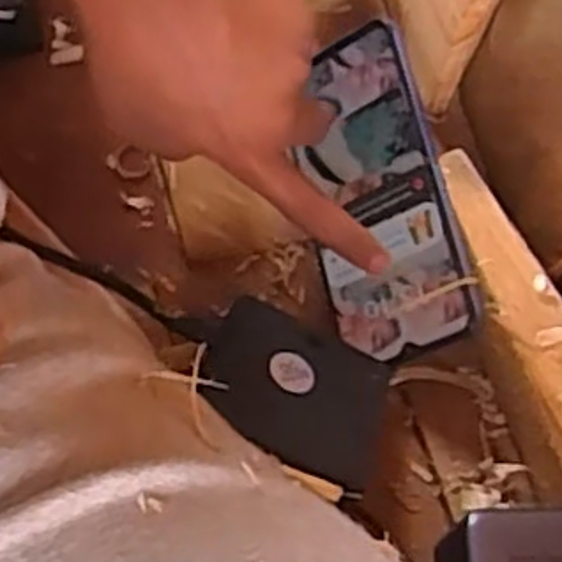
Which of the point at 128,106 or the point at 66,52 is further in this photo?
the point at 66,52

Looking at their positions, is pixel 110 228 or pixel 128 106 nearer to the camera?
pixel 128 106

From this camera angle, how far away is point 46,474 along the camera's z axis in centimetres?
29.1

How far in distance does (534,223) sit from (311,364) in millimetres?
126

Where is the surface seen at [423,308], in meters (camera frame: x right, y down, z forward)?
(0.063, 0.012, 0.458)

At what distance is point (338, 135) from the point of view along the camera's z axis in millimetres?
495

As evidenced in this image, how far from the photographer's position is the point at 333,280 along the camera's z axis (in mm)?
492

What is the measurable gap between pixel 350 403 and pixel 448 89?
169mm

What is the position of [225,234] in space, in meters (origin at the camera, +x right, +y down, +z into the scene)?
(-0.027, -0.023, 0.505)

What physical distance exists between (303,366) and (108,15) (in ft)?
0.536

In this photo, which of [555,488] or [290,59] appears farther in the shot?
[555,488]

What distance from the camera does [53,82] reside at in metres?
0.532

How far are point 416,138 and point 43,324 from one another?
0.206 meters

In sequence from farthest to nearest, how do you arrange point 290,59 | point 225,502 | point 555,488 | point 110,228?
1. point 110,228
2. point 555,488
3. point 290,59
4. point 225,502

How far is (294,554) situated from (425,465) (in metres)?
0.191

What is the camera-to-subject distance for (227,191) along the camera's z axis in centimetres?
50.7

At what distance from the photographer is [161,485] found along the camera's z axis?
0.296 meters

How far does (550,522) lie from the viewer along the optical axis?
16.59 inches

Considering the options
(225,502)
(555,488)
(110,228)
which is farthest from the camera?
(110,228)

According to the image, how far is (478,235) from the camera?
458 mm

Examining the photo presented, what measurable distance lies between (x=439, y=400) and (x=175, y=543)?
22.0 cm

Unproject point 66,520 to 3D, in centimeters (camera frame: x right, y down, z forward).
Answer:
(-5.7, 6.4, 28.4)

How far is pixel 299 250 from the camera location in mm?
503
